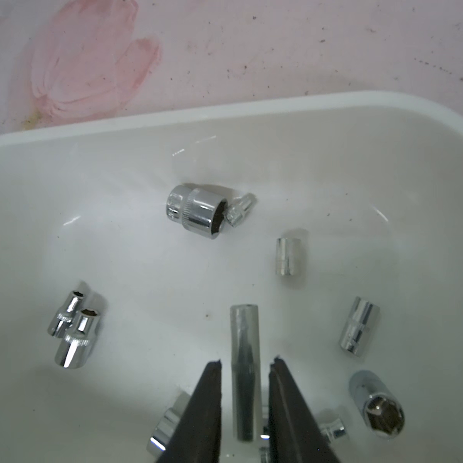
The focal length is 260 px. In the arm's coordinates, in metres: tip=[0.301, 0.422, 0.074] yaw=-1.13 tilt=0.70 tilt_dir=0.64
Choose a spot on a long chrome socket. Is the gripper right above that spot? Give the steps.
Long chrome socket: pixel (244, 332)
Where the gripper would land: (243, 375)
Offset right in the picture ≈ 0.002 m
Offset up in the picture ≈ 0.017 m
Picture right, in the arm's axes = (cos(yaw), sin(yaw)) = (cos(-1.13), sin(-1.13)) = (0.427, -0.904)
Picture up, in the arm's axes = (-sin(yaw), cos(yaw)) = (0.904, 0.427)
Move = offset right × picture right + offset up × picture up = 0.002 × (0.427, -0.904) + 0.017 × (0.904, 0.427) = (0.016, 0.005) m
Target = tip + move = (0.301, 0.422) + (0.016, 0.005) = (0.317, 0.427) m
Length of the move = √(0.016² + 0.005²) = 0.017 m
Lined up (within 0.02 m)? 0.017 < 0.02, so yes
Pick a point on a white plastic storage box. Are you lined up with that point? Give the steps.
White plastic storage box: pixel (236, 107)
Where the gripper would land: (243, 375)
Offset right in the picture ≈ -0.002 m
Offset up in the picture ≈ 0.093 m
Picture right, in the arm's axes = (cos(yaw), sin(yaw)) = (cos(-1.13), sin(-1.13)) = (0.427, -0.904)
Picture up, in the arm's axes = (-sin(yaw), cos(yaw)) = (0.904, 0.427)
Move = offset right × picture right + offset up × picture up = -0.002 × (0.427, -0.904) + 0.093 × (0.904, 0.427) = (0.083, 0.042) m
Target = tip + move = (0.301, 0.422) + (0.083, 0.042) = (0.384, 0.464) m
Length of the move = √(0.083² + 0.042²) = 0.093 m
Lined up (within 0.02 m)? 0.093 ≥ 0.02, so no
